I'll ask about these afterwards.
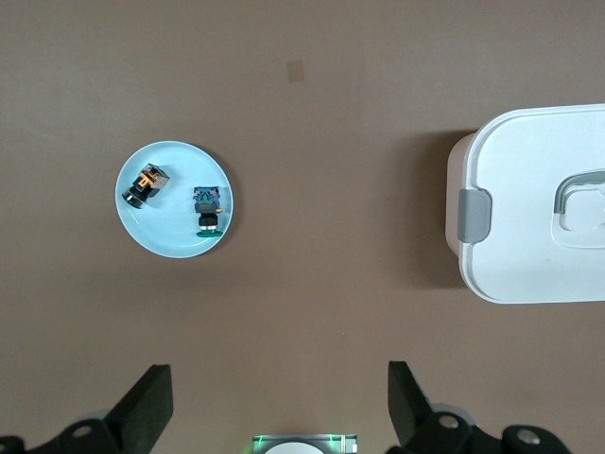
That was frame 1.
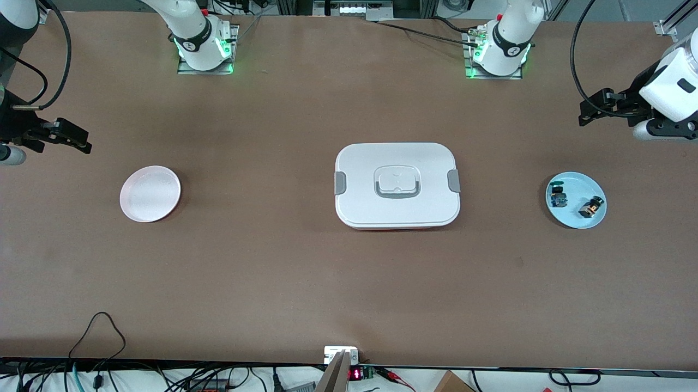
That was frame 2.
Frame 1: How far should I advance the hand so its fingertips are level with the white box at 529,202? 10.6 inches
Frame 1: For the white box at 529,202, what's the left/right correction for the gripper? right 10.7 inches
